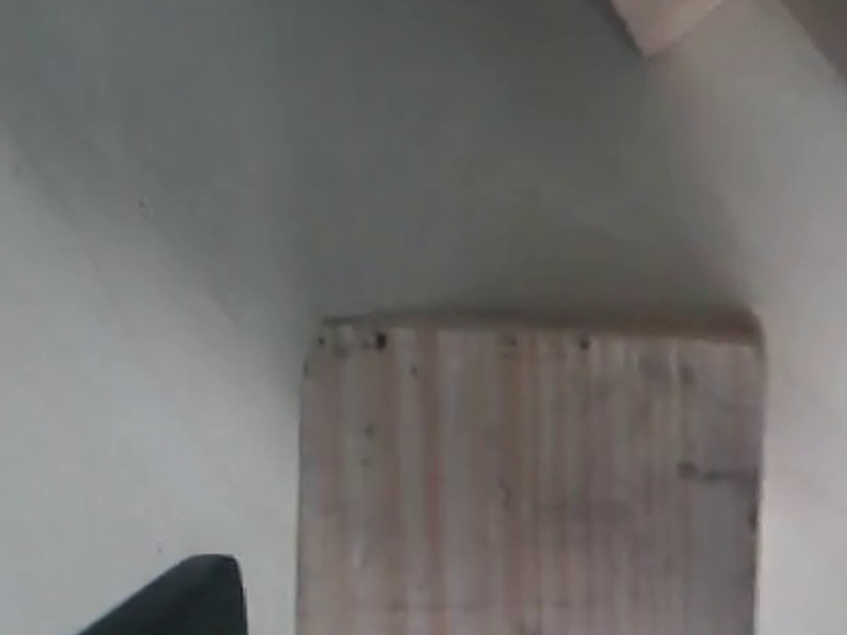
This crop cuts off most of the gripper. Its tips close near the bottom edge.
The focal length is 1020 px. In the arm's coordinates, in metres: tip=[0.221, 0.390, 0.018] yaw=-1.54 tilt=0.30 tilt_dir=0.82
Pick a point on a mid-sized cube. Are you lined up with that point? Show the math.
Mid-sized cube: pixel (530, 565)
Where the gripper would land: (567, 618)
Offset right in the image ≈ -0.002 m
Offset up in the image ≈ 0.011 m
Image right, in the arm's axes = (cos(yaw), sin(yaw)) = (cos(-1.54), sin(-1.54)) = (0.031, -1.000)
Image up, in the arm's axes = (-sin(yaw), cos(yaw)) = (1.000, 0.031)
Move = offset right * image right + offset up * image up = -0.002 * (0.031, -1.000) + 0.011 * (1.000, 0.031) = (0.011, 0.002) m
Target = tip + move = (0.221, 0.390) + (0.011, 0.002) = (0.232, 0.392) m
Length of the move = sqrt(0.011^2 + 0.002^2) = 0.011 m
Lined up (within 0.02 m)? 0.011 < 0.02, so yes
